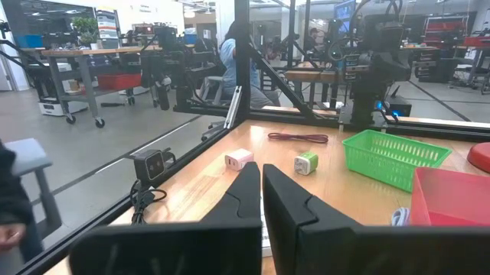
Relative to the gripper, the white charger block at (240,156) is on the left.
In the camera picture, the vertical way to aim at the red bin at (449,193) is down.
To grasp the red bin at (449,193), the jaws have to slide right.
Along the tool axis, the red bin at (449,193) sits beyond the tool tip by 0.201 meters.
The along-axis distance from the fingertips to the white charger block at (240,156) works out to 0.352 meters.
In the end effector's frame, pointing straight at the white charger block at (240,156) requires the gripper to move down.
